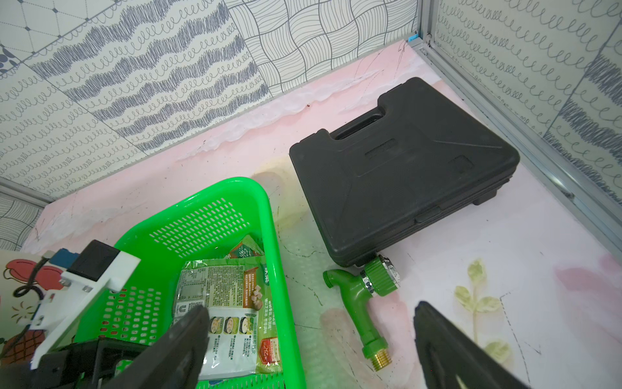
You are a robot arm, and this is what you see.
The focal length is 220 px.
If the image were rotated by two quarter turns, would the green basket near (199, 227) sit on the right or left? Right.
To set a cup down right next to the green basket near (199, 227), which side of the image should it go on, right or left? Left.
